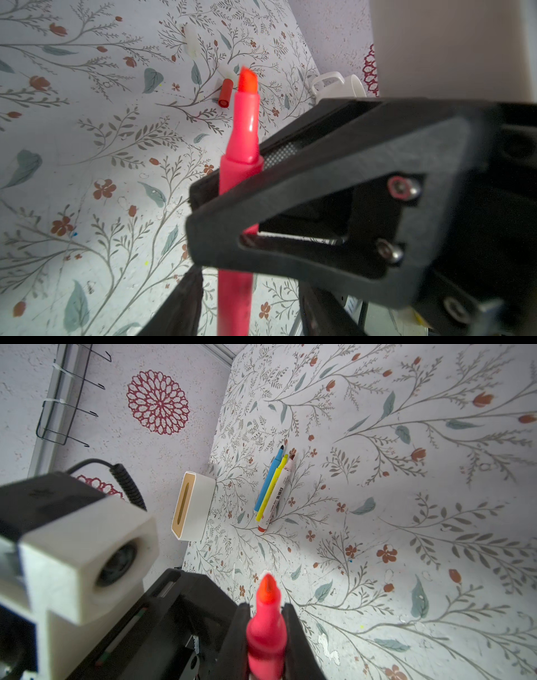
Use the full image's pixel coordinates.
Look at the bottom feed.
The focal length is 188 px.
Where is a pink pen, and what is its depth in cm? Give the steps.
Pixel: (266, 631)
Opposite edges: (246, 626), (286, 626)
Size in pixels = 286 - 246 = 40 px
Actual size ~ 1.4 cm
Distance from the camera = focal length * actual size / size in pixels = 188 * 1.4 / 40 = 6.6 cm
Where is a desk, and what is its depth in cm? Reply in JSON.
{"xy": [407, 518], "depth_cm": 17.6}
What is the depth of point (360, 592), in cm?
19.5
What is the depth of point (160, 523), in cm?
63.6
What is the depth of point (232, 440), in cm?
50.6
